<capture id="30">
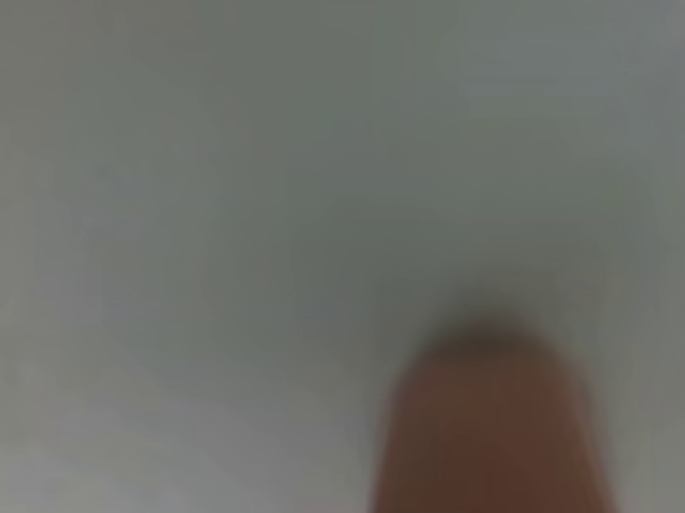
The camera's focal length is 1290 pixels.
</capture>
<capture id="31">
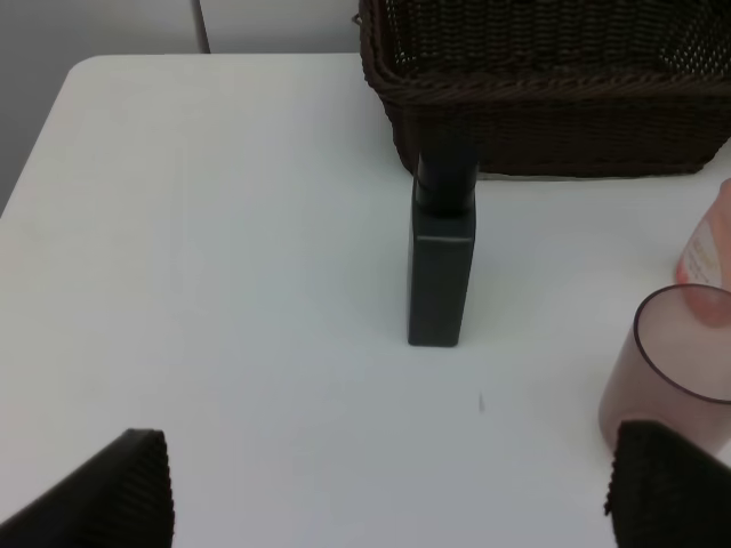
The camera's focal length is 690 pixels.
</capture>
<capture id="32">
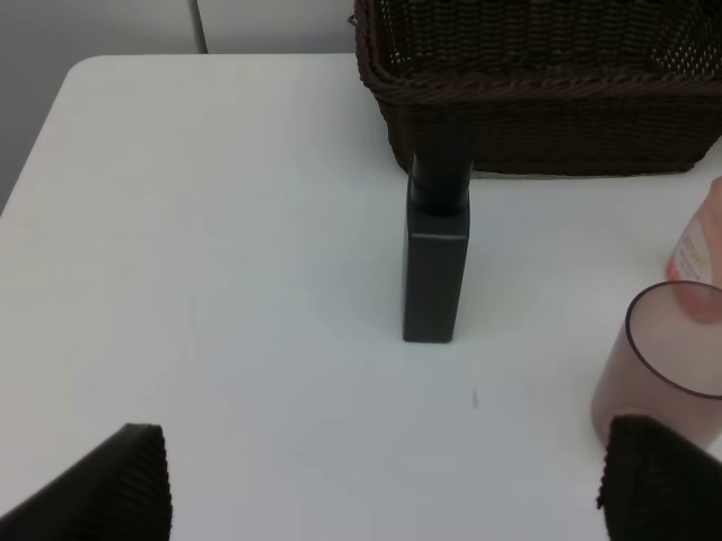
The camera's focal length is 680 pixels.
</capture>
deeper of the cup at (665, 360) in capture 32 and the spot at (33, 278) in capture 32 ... the spot at (33, 278) in capture 32
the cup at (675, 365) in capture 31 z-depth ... 374 mm
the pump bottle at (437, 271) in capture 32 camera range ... 382 mm
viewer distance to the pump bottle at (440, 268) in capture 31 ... 378 mm
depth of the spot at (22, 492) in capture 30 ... 176 mm
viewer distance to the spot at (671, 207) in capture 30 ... 164 mm
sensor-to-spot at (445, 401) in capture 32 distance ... 420 mm
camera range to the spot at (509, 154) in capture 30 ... 164 mm
